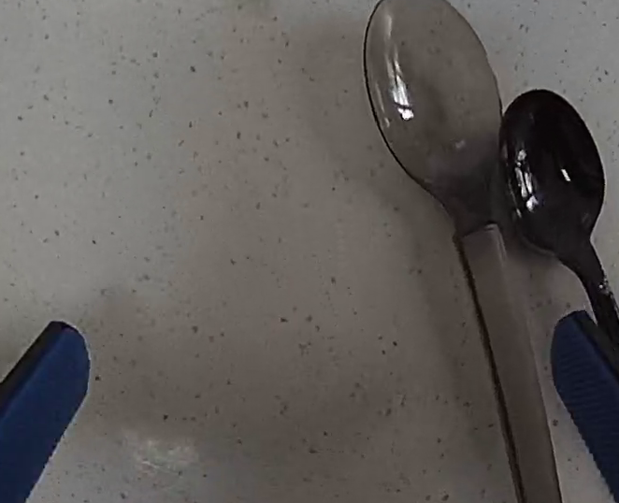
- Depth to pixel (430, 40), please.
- 5.2in
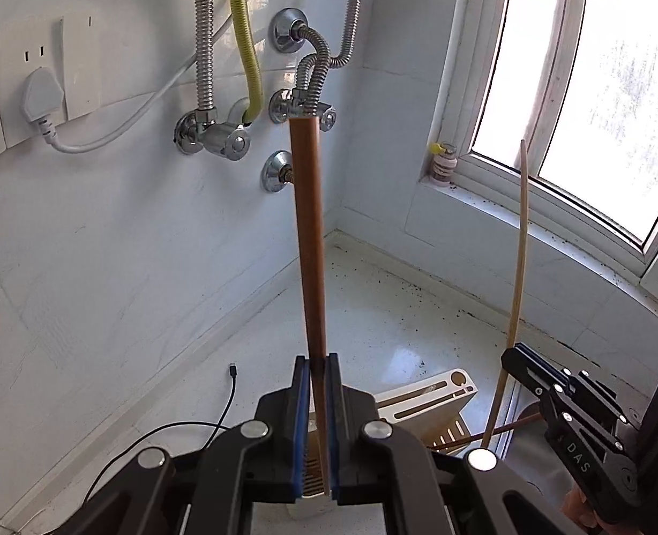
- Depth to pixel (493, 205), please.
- 21.8in
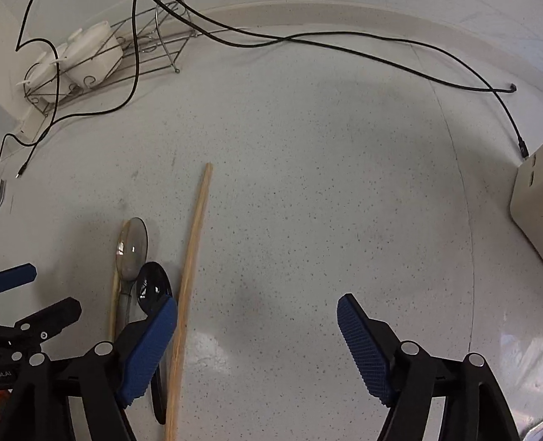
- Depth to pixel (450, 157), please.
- 7.3in
